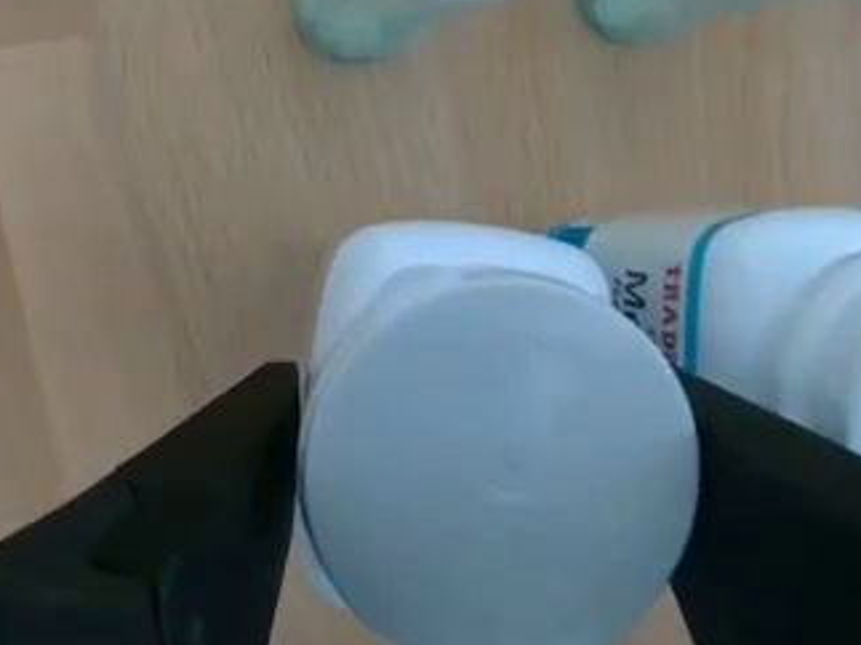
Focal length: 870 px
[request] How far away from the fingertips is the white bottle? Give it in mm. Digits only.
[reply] 28
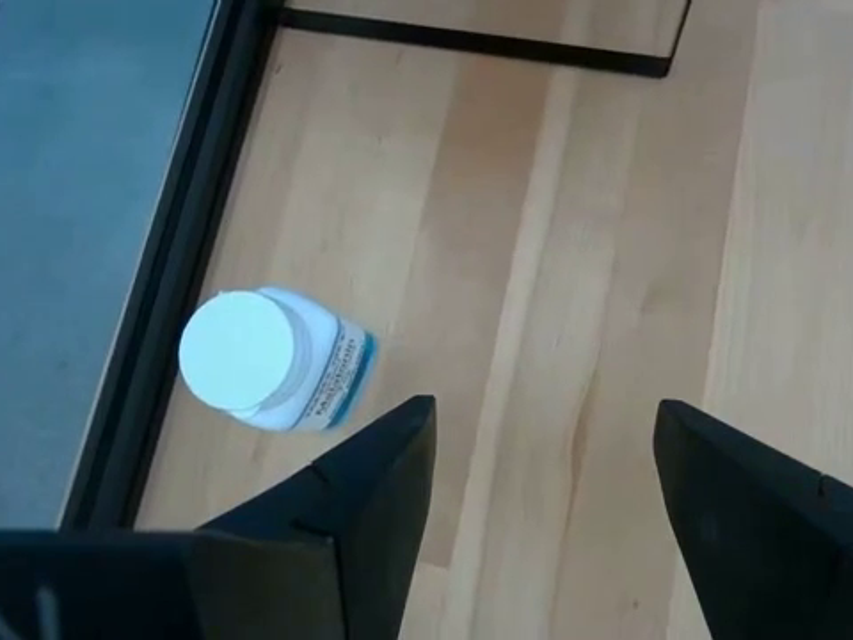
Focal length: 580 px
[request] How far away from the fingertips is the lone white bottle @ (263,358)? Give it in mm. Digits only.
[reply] 113
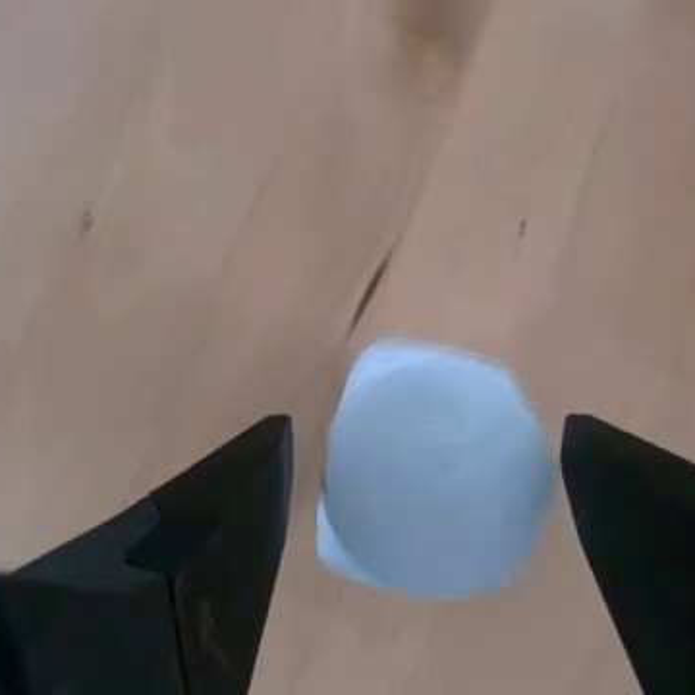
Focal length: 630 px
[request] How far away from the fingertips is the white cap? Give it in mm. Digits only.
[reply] 2
